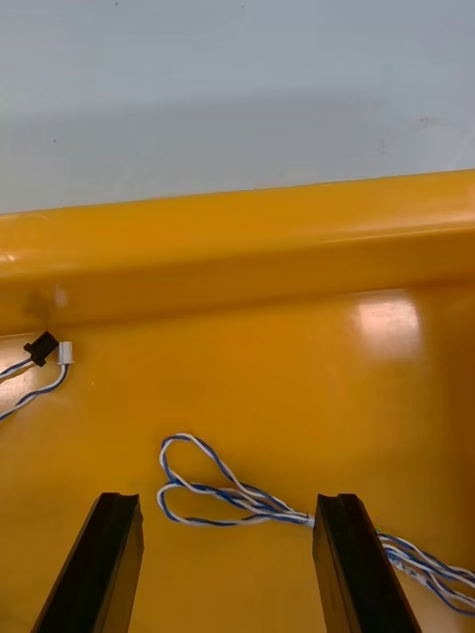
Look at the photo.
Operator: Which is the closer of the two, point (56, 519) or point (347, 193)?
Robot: Point (347, 193).
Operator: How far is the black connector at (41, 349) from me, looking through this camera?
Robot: ~13.9 cm.
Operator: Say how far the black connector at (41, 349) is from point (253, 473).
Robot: ~9.0 cm.
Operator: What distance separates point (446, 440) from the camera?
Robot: ~15.3 cm.
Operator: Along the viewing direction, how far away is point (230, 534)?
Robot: ~14.3 cm.
